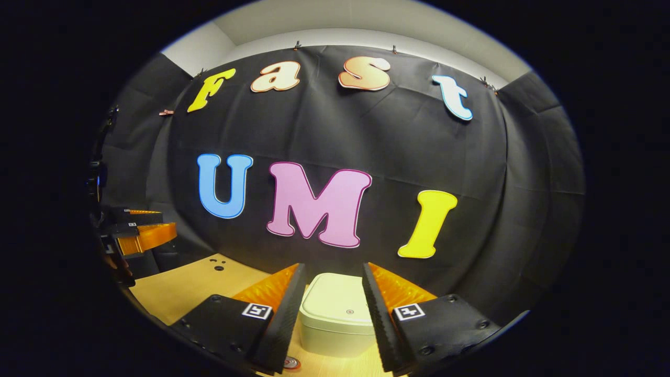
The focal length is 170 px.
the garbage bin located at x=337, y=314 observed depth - 25 cm
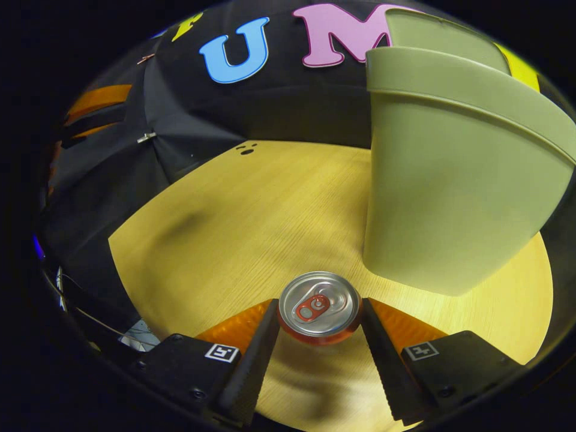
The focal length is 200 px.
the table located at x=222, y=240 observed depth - 35 cm
